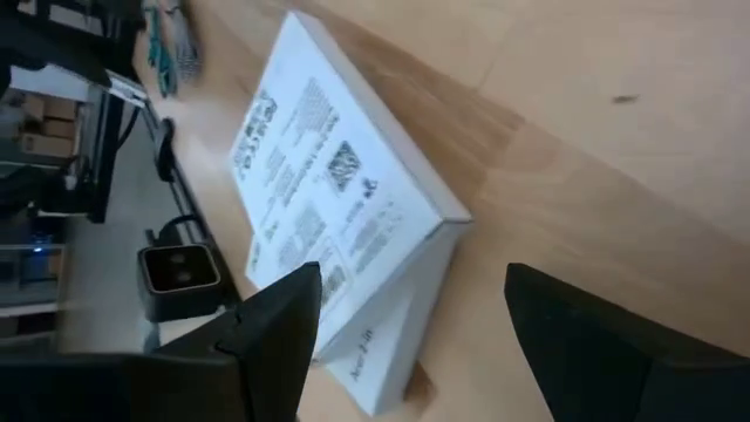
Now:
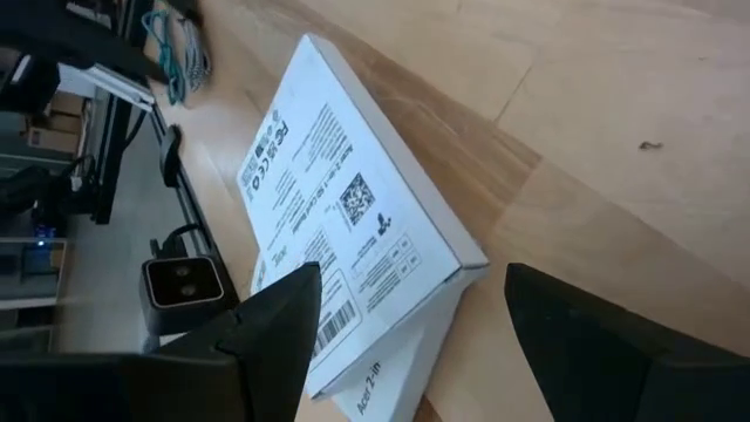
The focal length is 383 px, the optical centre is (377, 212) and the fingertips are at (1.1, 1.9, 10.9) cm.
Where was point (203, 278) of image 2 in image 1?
[199, 265]
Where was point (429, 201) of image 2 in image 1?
[412, 160]
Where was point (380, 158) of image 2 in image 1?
[364, 125]
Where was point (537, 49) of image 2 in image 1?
[515, 15]
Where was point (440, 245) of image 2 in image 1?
[423, 202]
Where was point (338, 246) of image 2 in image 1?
[327, 214]
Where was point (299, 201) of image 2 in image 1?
[289, 175]
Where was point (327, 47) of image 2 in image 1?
[312, 23]
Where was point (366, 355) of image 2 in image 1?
[356, 319]
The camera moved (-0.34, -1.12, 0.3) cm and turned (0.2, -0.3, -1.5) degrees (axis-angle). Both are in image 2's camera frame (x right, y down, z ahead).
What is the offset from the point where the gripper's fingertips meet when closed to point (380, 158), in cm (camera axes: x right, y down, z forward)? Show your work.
Same point in image 1: (364, 125)
Lens distortion: small
Corrected for the turn = (364, 125) rotated by (-0.2, 0.3, 1.5) degrees = (368, 126)
Disparity in y = 126 - 158 = -32 px
Pixels from centre = 126 - 212 = -86 px
Depth = (focal length × move down - pixels from centre × move ahead) / disparity = (383 × (-1.12) - (-86) × 0.3) / (-32) = (-428.96 - (-25.8)) / (-32) = -403.16 / (-32) = 12.6 cm
Right of the camera = (x - centre x) × depth / focal length = (380 - 377) × 12.6 / 383 = 0.1 cm
Down from the camera = (y - centre y) × depth / focal length = (158 - 212) × 12.6 / 383 = -1.8 cm
Offset = (right, down, depth) - fingertips = (0.1, -1.8, 12.6) - (1.1, 1.9, 10.9) = (-1.0, -3.7, 1.7) cm
Between the fingers? no
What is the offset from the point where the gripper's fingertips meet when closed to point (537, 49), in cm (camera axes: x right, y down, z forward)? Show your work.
Same point in image 1: (515, 15)
Lens distortion: small
Corrected for the turn = (515, 15) rotated by (-0.2, 0.3, 1.5) degrees = (522, 20)
Disparity in y = 20 - 49 = -29 px
Pixels from centre = 20 - 212 = -192 px
Depth = (focal length × move down - pixels from centre × move ahead) / disparity = (383 × (-1.12) - (-192) × 0.3) / (-29) = (-428.96 - (-57.6)) / (-29) = -371.36 / (-29) = 12.8 cm
Right of the camera = (x - centre x) × depth / focal length = (537 - 377) × 12.8 / 383 = 5.3 cm
Down from the camera = (y - centre y) × depth / focal length = (49 - 212) × 12.8 / 383 = -5.4 cm
Offset = (right, down, depth) - fingertips = (5.3, -5.4, 12.8) - (1.1, 1.9, 10.9) = (4.2, -7.3, 1.9) cm
Between the fingers? no
